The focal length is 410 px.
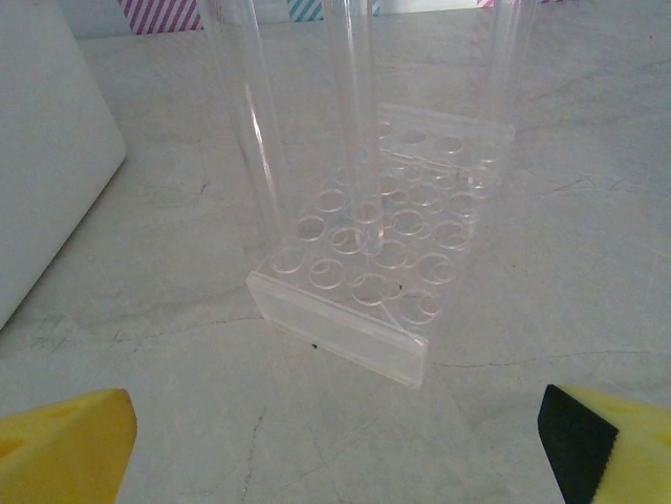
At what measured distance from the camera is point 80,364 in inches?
7.53

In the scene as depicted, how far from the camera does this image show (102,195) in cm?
26.8

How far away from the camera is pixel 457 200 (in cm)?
22.7

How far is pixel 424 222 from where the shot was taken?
0.720 feet

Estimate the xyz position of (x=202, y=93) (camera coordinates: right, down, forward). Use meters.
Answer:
(-0.104, -0.130, 0.335)

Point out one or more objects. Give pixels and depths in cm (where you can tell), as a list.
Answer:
- clear many-holed rack (367, 275)
- worktop (545, 315): 17.8 cm

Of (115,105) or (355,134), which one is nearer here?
(355,134)

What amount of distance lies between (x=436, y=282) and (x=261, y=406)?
9.6cm

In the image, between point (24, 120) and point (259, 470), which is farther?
point (24, 120)

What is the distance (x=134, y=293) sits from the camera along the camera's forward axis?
21.4cm

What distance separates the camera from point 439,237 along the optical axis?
0.694ft

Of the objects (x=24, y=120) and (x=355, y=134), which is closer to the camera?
(x=24, y=120)

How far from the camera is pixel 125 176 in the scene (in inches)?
10.93

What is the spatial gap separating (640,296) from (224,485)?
0.619ft

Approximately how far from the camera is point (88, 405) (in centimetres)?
8.0

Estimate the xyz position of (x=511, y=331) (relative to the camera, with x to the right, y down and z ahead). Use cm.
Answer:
(7.7, 3.3, 17.6)

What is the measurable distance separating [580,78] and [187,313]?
0.984 feet

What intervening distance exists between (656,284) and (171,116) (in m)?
0.325
